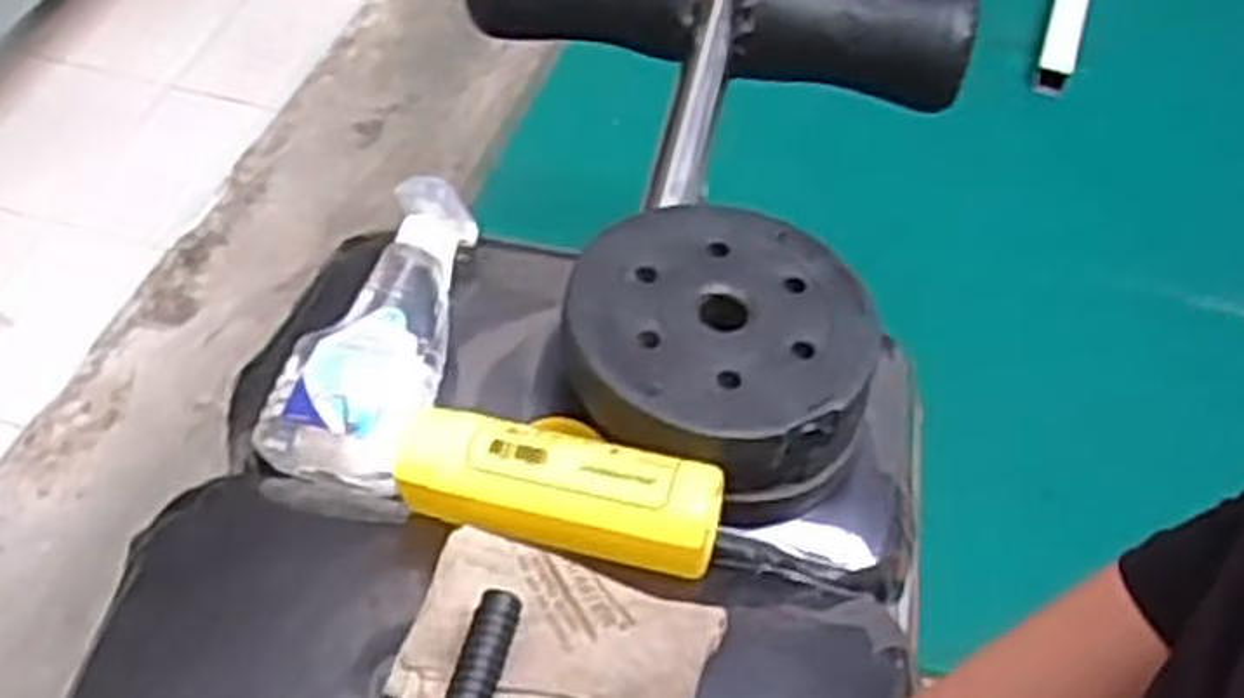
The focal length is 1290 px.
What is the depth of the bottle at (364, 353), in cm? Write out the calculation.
Endpoints: (444, 180), (315, 481)
Physical size ≈ 21.3 cm
Apparent size = sqrt((444 - 315)^2 + (481 - 180)^2) = 327 px
Distance = focal length * physical size / apparent size = 1290 * 21.3 / 327 = 84.0 cm
